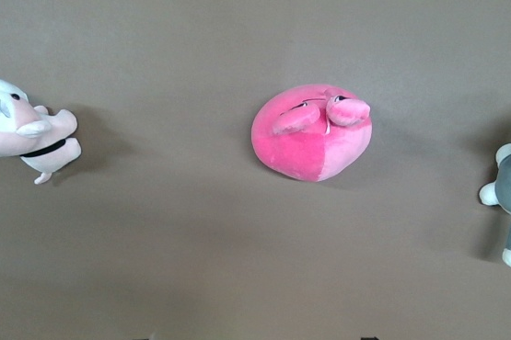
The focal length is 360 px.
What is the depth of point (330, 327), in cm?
72.4
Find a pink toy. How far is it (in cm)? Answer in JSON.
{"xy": [312, 130], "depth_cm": 49.1}
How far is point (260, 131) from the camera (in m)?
0.55
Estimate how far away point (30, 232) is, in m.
0.71
